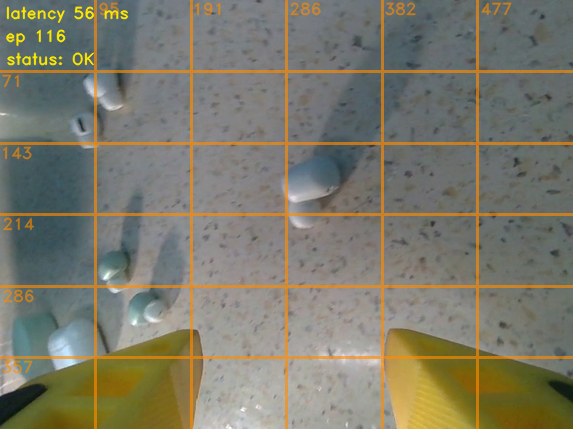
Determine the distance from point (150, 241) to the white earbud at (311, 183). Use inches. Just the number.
4.9
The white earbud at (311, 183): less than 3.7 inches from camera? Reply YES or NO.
NO.
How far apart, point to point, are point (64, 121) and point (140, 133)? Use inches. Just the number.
3.7
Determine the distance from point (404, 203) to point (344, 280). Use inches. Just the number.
1.5
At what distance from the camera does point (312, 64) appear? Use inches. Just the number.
5.0
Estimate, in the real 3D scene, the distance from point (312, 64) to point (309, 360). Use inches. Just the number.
4.6
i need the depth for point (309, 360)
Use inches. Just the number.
5.8
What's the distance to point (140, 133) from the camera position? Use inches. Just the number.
7.7
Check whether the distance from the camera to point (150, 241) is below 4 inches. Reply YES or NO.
NO.
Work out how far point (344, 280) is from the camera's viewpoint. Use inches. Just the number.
5.2
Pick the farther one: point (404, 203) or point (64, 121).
point (64, 121)
